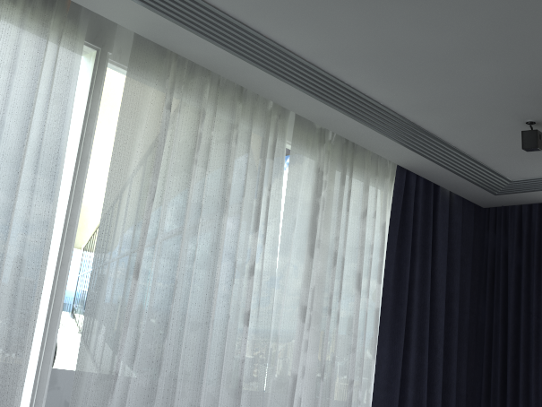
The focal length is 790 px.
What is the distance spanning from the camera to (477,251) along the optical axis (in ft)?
18.7

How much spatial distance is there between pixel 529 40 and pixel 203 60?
1.49 m

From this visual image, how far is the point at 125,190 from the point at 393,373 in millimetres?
2162

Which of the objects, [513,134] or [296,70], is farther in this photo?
[513,134]

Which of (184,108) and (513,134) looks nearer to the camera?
(184,108)

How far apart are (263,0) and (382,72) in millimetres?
786

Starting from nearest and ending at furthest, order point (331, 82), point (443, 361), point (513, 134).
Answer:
1. point (331, 82)
2. point (513, 134)
3. point (443, 361)

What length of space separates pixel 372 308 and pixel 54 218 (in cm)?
217

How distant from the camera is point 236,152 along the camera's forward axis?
160 inches

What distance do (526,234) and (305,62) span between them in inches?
102

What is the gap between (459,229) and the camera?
18.0 ft

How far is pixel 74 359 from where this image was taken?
3506 mm

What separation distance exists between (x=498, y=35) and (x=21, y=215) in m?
2.04

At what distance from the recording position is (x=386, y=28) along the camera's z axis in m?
3.21

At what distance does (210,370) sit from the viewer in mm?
3808

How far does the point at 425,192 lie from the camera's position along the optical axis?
526 centimetres

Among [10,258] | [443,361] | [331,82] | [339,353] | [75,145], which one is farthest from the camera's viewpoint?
[443,361]

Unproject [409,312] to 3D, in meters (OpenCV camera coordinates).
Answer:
(0.88, 0.69, 4.99)

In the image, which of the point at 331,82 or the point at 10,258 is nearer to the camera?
the point at 10,258

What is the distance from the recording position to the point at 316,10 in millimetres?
3133

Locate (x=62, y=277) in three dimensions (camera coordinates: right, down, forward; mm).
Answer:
(-877, 309, 3383)

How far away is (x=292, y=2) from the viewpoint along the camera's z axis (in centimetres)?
309

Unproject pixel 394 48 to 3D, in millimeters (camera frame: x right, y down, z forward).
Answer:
(535, -669, 3385)
